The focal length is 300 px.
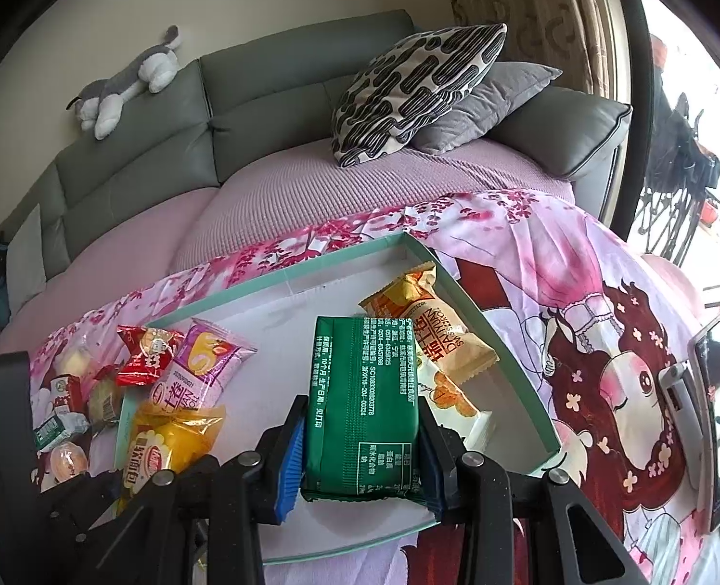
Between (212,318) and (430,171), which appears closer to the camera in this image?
(212,318)

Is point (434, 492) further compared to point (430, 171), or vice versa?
point (430, 171)

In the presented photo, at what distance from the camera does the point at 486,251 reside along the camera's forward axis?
0.946 ft

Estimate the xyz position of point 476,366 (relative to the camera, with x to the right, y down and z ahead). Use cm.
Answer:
(6.7, 4.1, 15.7)

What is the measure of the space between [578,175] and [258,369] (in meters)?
0.640

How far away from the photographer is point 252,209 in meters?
0.469

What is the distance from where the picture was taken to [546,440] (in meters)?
0.125

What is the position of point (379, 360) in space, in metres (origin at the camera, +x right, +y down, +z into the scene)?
(0.007, 0.025, 0.108)

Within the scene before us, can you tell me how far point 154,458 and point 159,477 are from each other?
9.9 centimetres

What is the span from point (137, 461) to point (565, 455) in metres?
0.259

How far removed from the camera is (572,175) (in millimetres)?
440

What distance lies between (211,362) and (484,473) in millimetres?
187

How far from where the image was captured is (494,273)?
10.31 inches

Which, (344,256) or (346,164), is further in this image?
(346,164)

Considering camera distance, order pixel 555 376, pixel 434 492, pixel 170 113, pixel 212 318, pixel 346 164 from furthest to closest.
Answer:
1. pixel 170 113
2. pixel 346 164
3. pixel 212 318
4. pixel 555 376
5. pixel 434 492

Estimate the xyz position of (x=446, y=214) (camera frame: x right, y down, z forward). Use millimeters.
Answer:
(108, -100, 353)

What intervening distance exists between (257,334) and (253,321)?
2.0cm

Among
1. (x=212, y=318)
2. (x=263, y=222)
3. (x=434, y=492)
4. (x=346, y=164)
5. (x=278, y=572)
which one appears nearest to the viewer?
(x=434, y=492)

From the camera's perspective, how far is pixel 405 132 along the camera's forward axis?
1.561ft

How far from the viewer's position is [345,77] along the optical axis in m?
0.790

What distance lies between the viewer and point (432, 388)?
145 mm

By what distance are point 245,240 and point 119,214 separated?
0.790 meters

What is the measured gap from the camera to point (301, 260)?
0.321 m
